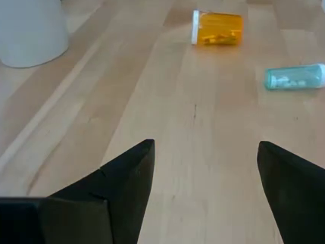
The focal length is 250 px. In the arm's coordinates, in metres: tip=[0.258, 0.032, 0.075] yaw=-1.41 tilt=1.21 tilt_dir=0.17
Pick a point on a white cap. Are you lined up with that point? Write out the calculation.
White cap: at (195, 28)
Where the gripper would land, going straight down: (202, 235)
Error right in the image ≈ 0.002 m
Error up in the image ≈ 0.261 m
Image right, in the arm's axes = (cos(yaw), sin(yaw)) = (cos(-1.41), sin(-1.41)) = (0.160, -0.987)
Image up, in the arm's axes = (-sin(yaw), cos(yaw)) = (0.987, 0.160)
Move = error right × image right + error up × image up = 0.002 × (0.160, -0.987) + 0.261 × (0.987, 0.160) = (0.258, 0.040) m
Target = tip + move = (0.258, 0.032) + (0.258, 0.040) = (0.516, 0.072) m
Length of the move = √(0.258² + 0.040²) = 0.261 m
Lined up (within 0.02 m)? 0.261 ≥ 0.02, so no
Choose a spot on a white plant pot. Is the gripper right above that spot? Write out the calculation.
White plant pot: at (13, 17)
Where the gripper would land, going straight down: (202, 235)
Error right in the image ≈ -0.209 m
Error up in the image ≈ 0.209 m
Image right, in the arm's axes = (cos(yaw), sin(yaw)) = (cos(-1.41), sin(-1.41)) = (0.160, -0.987)
Image up, in the arm's axes = (-sin(yaw), cos(yaw)) = (0.987, 0.160)
Move = error right × image right + error up × image up = -0.209 × (0.160, -0.987) + 0.209 × (0.987, 0.160) = (0.173, 0.240) m
Target = tip + move = (0.258, 0.032) + (0.173, 0.240) = (0.431, 0.272) m
Length of the move = √(0.173² + 0.240²) = 0.296 m
Lined up (within 0.02 m)? 0.296 ≥ 0.02, so no
